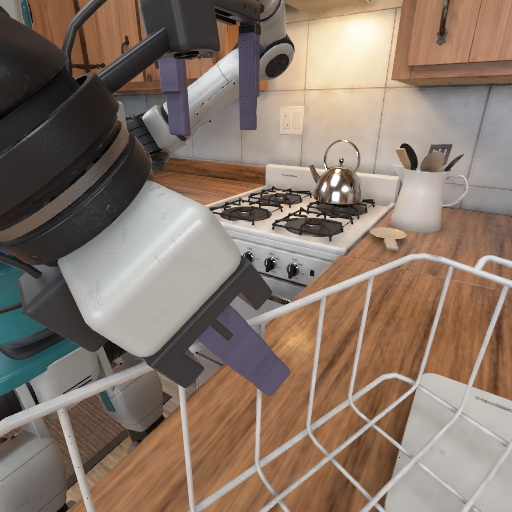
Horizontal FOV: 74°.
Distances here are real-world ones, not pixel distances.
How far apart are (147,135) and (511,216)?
1.231 m

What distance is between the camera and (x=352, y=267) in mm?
794

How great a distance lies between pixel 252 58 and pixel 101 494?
0.530 m

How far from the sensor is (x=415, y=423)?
378 mm

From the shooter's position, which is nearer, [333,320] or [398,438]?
[398,438]

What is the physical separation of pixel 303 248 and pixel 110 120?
2.843ft

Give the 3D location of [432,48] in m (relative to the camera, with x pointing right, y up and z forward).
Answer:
(0.463, 0.545, 0.884)

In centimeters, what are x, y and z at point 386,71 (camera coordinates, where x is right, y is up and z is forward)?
(47.9, 67.7, 123.7)

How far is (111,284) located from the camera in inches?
3.60

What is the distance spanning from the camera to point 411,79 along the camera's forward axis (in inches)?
37.79

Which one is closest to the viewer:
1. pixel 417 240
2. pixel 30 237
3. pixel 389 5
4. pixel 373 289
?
pixel 30 237

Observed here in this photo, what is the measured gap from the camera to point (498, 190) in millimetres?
1172

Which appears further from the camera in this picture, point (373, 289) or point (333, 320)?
point (373, 289)

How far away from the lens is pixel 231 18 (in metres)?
0.415

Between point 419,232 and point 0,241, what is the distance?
1074mm

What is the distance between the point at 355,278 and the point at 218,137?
162.1cm

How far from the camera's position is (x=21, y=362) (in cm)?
60.5

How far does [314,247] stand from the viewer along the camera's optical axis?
0.936 meters

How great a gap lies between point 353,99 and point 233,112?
592 millimetres

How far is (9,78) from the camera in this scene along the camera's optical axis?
0.087 meters

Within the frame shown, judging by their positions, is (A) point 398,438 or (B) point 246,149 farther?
(B) point 246,149

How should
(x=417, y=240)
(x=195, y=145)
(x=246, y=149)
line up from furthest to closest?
(x=195, y=145)
(x=246, y=149)
(x=417, y=240)

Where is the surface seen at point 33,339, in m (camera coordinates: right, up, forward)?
(-0.415, -0.156, 0.628)
